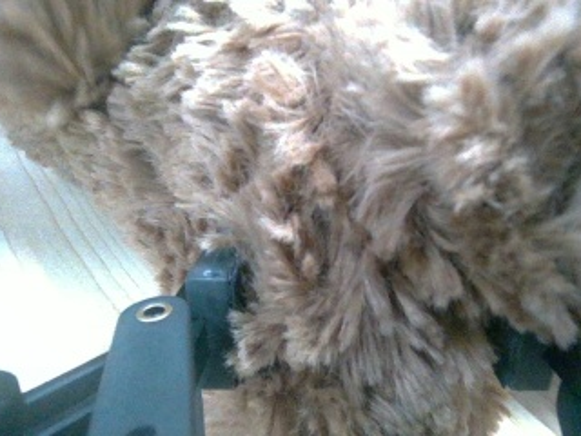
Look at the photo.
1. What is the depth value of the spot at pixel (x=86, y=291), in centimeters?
14.6 centimeters.
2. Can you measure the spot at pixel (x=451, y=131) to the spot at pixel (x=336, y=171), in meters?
0.021 meters.
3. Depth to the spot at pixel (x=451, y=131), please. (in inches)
2.3 inches.
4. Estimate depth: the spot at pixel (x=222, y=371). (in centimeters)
7.8 centimeters.
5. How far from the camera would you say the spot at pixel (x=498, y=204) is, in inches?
2.3 inches.
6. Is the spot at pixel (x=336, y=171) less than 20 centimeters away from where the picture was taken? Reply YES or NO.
YES.
